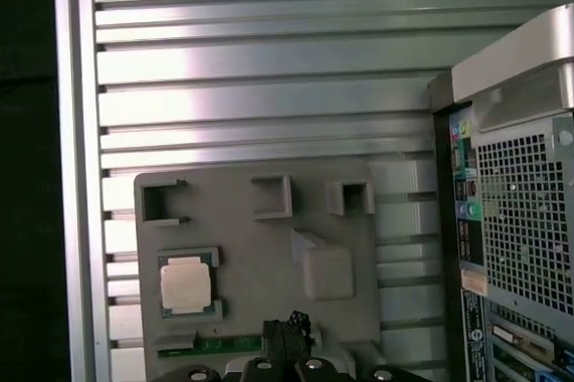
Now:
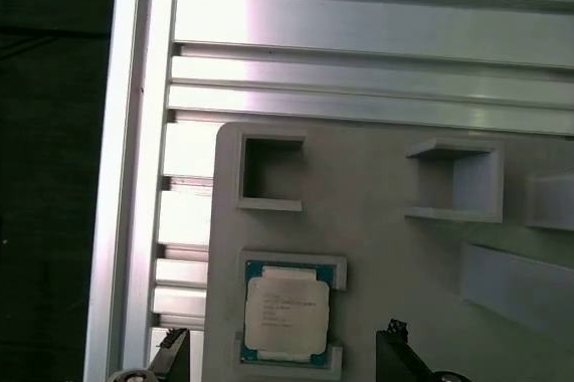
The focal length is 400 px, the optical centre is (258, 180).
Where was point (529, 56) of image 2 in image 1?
[320, 109]
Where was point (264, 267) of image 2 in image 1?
[169, 259]
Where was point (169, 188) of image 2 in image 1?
[110, 218]
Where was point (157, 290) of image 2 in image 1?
[109, 282]
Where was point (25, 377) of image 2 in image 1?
out of view
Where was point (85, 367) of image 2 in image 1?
[70, 337]
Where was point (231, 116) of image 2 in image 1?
[142, 168]
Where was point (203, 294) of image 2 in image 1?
[138, 281]
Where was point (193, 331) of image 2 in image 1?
[136, 304]
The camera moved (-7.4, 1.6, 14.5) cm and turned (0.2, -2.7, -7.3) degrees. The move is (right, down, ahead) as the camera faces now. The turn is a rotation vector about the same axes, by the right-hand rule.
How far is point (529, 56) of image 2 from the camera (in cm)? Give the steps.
In image 1: (320, 109)
Lens distortion: small
With the camera's turn undone = (320, 109) rotated by (-0.2, 2.7, 7.3) degrees = (348, 120)
Parallax in x = 348 - 529 = -181 px
Pixels from centre = 348 - 258 = 90 px
Depth = (focal length * move right - pixels from centre * move ahead) / parallax = (400 * (-7.4) - 90 * 14.5) / (-181) = (-2960 - 1305) / (-181) = -4265 / (-181) = 23.6 cm
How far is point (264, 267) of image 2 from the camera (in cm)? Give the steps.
In image 1: (169, 259)
Lens distortion: small
With the camera's turn undone = (169, 259) rotated by (-0.2, 2.7, 7.3) degrees = (179, 249)
Parallax in x = 179 - 264 = -85 px
Pixels from centre = 179 - 258 = -79 px
Depth = (focal length * move right - pixels from centre * move ahead) / parallax = (400 * (-7.4) - (-79) * 14.5) / (-85) = (-2960 - (-1145.5)) / (-85) = -1814.5 / (-85) = 21.3 cm
